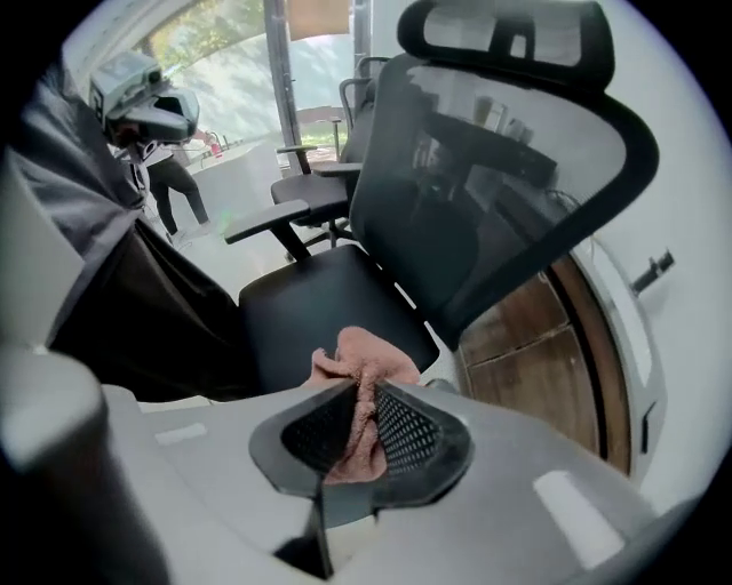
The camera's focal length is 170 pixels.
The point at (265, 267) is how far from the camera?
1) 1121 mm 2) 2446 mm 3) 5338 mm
1)

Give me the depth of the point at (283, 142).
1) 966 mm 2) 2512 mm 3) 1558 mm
3)

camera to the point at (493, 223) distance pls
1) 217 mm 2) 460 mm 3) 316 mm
1)

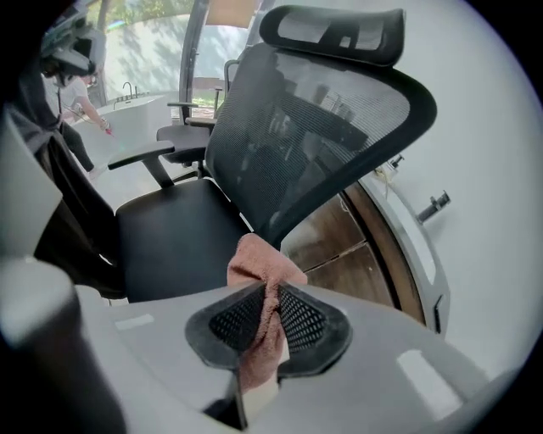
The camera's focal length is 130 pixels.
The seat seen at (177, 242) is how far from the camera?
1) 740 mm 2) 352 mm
2)

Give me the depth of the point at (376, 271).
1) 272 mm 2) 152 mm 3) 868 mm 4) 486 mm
1)

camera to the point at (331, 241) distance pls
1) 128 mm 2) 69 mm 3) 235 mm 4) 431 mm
4)

